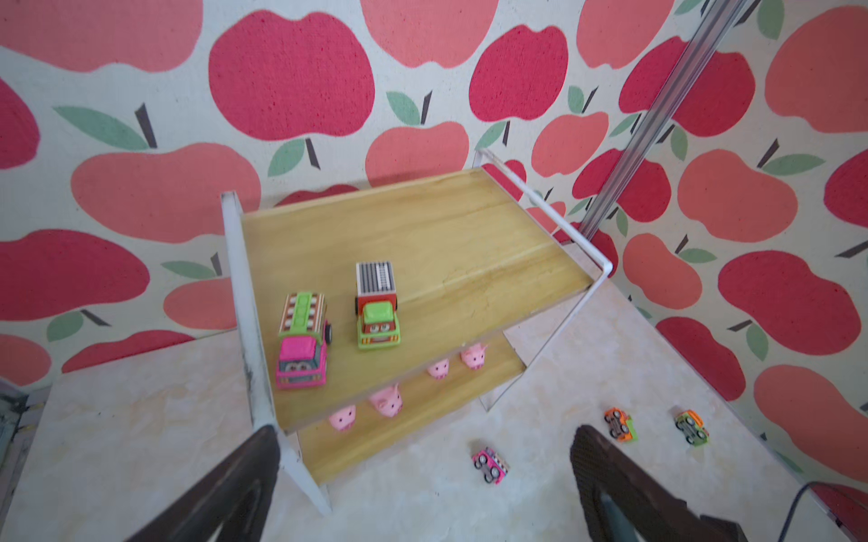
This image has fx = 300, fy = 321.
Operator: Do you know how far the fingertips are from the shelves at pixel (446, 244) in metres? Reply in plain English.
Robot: About 0.213 metres from the shelves at pixel (446, 244).
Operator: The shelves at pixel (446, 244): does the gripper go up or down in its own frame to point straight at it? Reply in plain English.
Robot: It's down in the gripper's frame.
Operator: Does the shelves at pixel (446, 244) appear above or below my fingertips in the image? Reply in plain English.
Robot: In the image, the shelves at pixel (446, 244) is above the fingertips.
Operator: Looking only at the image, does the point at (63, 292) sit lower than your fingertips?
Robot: No.
